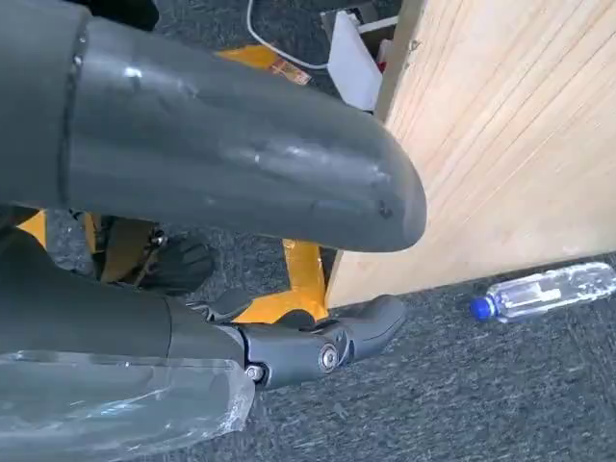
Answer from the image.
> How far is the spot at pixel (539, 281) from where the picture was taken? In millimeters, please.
671 mm.
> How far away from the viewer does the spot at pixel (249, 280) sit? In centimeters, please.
70.9 cm.
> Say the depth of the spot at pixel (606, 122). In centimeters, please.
23.8 cm.
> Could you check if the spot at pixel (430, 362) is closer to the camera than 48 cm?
No.
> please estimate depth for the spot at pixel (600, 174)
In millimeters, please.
321 mm.
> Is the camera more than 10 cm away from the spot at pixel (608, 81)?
Yes.
